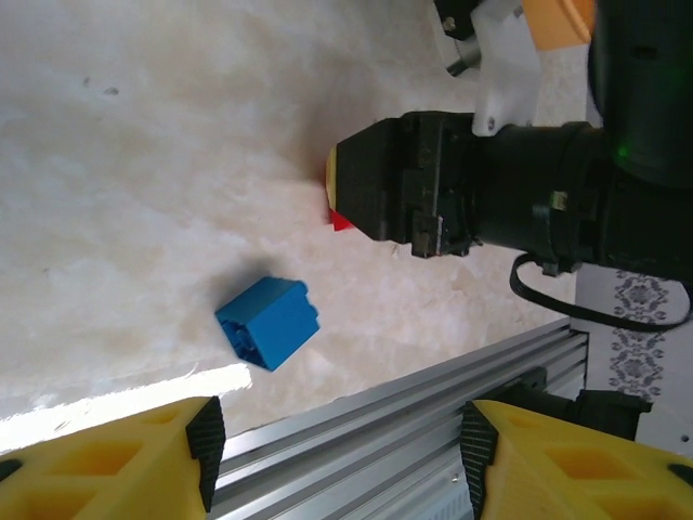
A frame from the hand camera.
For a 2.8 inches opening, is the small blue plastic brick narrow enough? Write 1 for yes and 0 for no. 1
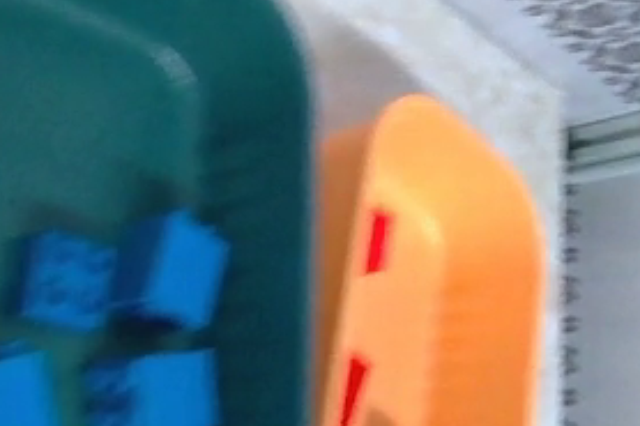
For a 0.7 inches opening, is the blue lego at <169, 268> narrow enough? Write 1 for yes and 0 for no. 0
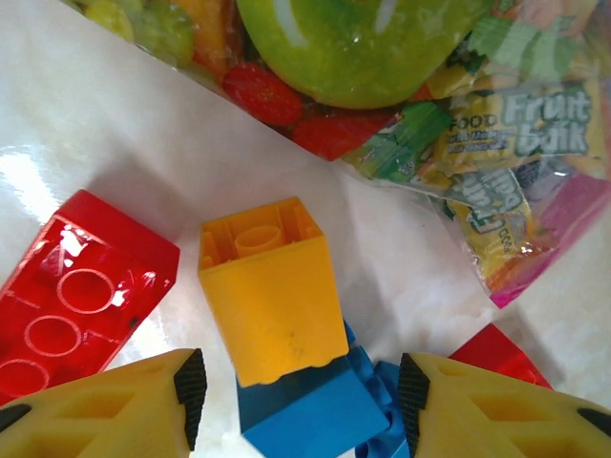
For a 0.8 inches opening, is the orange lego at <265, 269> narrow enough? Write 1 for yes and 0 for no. 0
